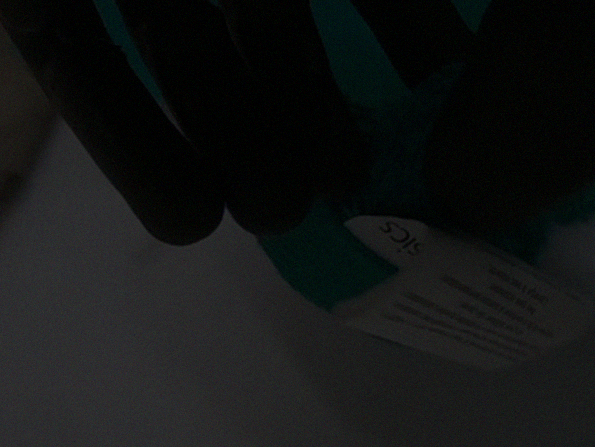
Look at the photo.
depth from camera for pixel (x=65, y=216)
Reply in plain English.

In this image, the depth of pixel (x=65, y=216) is roughly 12.5 in.

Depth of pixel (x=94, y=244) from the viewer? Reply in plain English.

From where the picture was taken, pixel (x=94, y=244) is about 12.1 in away.

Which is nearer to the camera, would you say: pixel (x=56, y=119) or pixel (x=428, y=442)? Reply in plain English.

Of pixel (x=56, y=119) and pixel (x=428, y=442), the one in front from the camera's view is pixel (x=428, y=442).

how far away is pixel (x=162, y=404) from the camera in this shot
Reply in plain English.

Pixel (x=162, y=404) has a depth from the camera of 10.6 in.

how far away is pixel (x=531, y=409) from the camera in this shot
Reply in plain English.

Pixel (x=531, y=409) lies at roughly 8.4 in from the camera.

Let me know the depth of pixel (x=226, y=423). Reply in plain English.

From where the picture was taken, pixel (x=226, y=423) is about 10.1 in away.

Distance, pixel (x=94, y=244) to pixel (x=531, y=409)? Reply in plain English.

The straight-line distance between pixel (x=94, y=244) and pixel (x=531, y=409) is 7.7 in.

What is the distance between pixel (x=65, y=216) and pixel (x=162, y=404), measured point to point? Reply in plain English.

The straight-line distance between pixel (x=65, y=216) and pixel (x=162, y=404) is 4.0 in.

